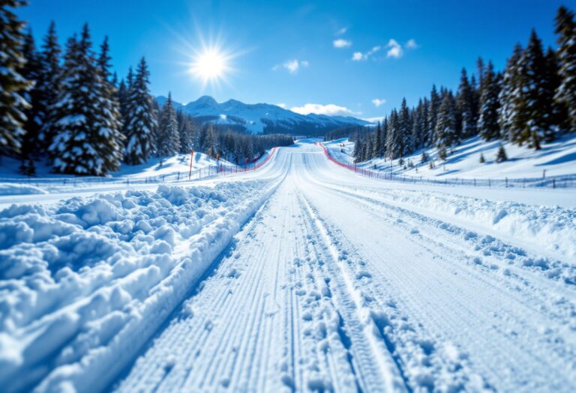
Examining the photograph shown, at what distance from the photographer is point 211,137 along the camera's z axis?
6975 centimetres

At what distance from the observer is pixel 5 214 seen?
345 cm

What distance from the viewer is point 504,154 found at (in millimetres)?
29797

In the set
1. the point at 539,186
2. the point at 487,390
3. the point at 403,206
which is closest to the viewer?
the point at 487,390

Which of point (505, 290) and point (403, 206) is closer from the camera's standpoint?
point (505, 290)

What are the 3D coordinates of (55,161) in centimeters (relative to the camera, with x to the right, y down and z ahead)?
(-2072, -314, 2086)

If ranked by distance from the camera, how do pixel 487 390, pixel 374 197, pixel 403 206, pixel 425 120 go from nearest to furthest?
1. pixel 487 390
2. pixel 403 206
3. pixel 374 197
4. pixel 425 120

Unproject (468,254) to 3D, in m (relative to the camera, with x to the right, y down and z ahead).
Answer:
(3.57, 1.16, 4.64)

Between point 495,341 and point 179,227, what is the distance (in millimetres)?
5431

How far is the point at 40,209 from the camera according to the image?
3826 millimetres

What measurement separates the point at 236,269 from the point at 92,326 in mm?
2178

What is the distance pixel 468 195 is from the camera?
11.8 metres

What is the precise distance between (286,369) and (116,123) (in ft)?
102

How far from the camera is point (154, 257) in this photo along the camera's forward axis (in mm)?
3576

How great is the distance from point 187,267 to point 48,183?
1737 centimetres

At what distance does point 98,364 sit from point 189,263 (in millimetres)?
1875

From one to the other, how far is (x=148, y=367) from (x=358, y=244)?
175 inches

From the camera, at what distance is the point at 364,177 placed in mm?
47156

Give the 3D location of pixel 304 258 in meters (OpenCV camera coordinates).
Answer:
(0.32, 1.23, 4.62)

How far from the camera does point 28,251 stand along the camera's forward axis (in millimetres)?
2812

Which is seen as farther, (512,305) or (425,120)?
(425,120)

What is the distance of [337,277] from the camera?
3.82 metres

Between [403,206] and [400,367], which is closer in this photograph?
[400,367]
